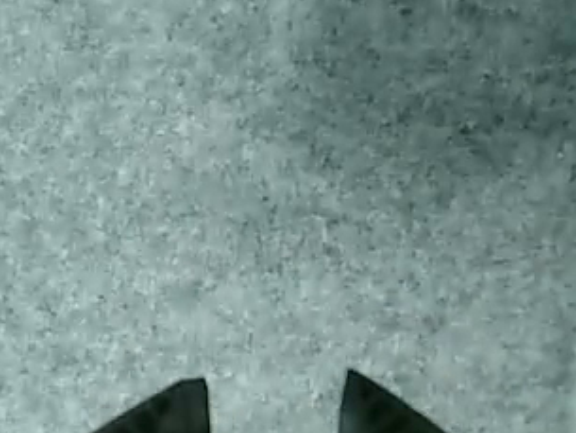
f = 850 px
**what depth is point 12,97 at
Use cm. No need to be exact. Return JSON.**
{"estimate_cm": 18}

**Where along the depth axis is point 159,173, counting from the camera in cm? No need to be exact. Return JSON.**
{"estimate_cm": 18}

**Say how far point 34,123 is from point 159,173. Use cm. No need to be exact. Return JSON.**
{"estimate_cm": 3}

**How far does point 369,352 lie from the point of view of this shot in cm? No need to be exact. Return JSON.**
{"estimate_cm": 18}

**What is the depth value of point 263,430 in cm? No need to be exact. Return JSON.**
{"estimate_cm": 19}

